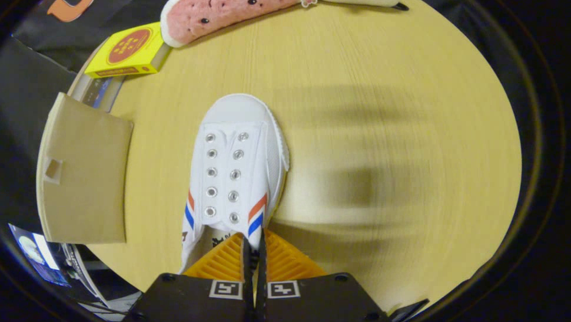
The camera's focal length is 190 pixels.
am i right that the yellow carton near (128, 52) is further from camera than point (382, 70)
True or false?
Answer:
true
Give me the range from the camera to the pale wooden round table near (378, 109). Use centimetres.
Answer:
16.4 centimetres
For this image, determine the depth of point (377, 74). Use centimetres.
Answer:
17.3 centimetres
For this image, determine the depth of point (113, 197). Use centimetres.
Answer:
21.2 centimetres
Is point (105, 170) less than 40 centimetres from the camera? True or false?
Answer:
true
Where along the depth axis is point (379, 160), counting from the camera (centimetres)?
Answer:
15.4 centimetres
